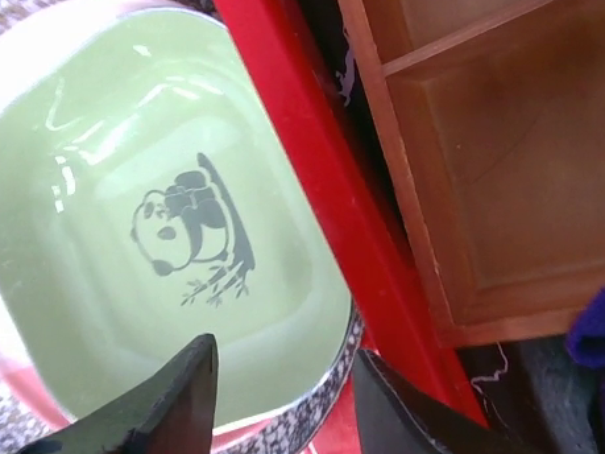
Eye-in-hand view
<question>Going 20 centimeters along the direction the fingers point: short of the brown tray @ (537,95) still?</question>
<answer>No</answer>
<question>Going 10 centimeters along the direction the fingers point: short of the light green bowl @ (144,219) still?</question>
<answer>No</answer>
<question>From the jaws, how far left or right is the light green bowl?</question>
<answer>Left by 5.8 centimeters</answer>
<question>On which side, left or right, of the fingers is the brown tray?</question>
<answer>Right</answer>
